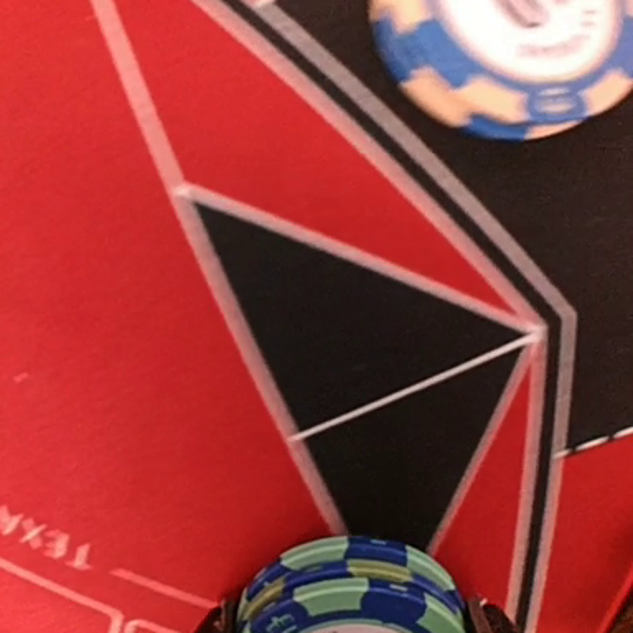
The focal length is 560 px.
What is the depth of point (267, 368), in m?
0.084
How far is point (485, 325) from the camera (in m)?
0.085
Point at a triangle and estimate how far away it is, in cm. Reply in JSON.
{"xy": [345, 333], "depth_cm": 8.4}
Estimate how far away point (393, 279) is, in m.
0.083
